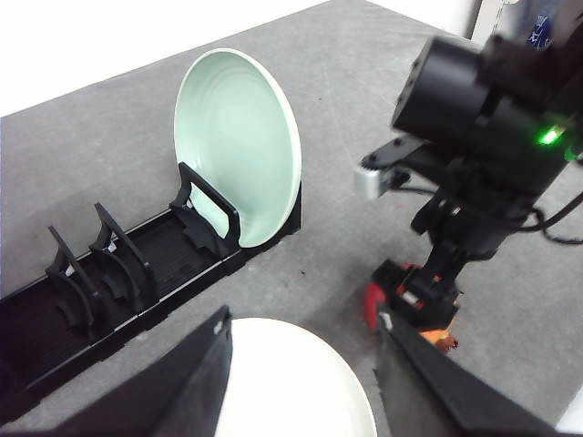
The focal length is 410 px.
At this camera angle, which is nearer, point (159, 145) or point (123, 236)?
point (123, 236)

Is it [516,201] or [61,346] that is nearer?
[516,201]

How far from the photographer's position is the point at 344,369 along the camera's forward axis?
35.8 centimetres

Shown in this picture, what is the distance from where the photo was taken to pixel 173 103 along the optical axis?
66.6 centimetres

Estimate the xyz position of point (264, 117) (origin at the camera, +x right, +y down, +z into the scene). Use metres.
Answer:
(-0.038, -0.098, 0.405)

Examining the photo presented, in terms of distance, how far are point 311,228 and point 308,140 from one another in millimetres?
168

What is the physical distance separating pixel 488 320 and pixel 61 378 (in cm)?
39.9

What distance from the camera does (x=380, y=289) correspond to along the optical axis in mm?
368

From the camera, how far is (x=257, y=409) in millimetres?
355

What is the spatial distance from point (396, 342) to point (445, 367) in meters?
0.014

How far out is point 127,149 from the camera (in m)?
0.586

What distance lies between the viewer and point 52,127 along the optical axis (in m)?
0.620

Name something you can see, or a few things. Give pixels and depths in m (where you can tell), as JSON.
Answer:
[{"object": "white plate", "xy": [291, 392], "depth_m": 0.363}, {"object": "pomegranate", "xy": [373, 305]}]

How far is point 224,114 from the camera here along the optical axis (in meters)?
0.450

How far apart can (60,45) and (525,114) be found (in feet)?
2.219

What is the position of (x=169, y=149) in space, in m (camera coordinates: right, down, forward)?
(-0.189, -0.097, 0.589)

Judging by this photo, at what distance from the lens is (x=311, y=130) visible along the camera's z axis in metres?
0.622

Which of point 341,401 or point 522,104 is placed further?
point 341,401
